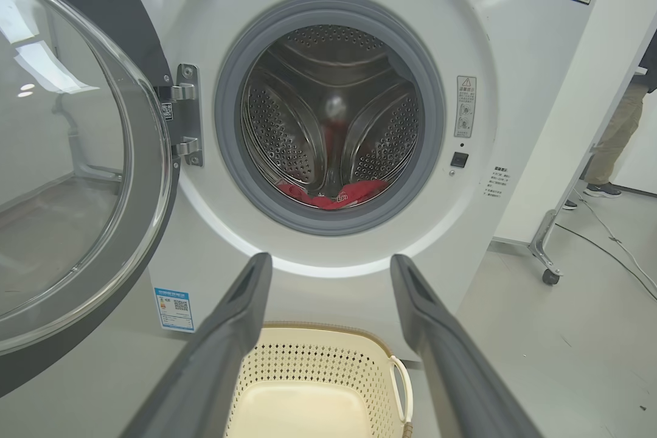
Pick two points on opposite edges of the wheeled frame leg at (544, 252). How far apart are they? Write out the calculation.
Physical size ≈ 24.2 cm
Endpoints: (541, 221), (548, 284)
Apparent size = √((548 − 541)² + (284 − 221)²) = 63 px
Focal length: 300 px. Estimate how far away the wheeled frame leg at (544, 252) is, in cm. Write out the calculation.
Depth = focal length × physical size ÷ apparent size = 300 × 24.2 ÷ 63 = 115.2 cm
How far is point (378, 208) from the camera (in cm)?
47.8
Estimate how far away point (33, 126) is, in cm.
22.9
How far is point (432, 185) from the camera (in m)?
0.459
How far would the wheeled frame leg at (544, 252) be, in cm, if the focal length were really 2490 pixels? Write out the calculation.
Depth = focal length × physical size ÷ apparent size = 2490 × 24.2 ÷ 63 = 956.5 cm
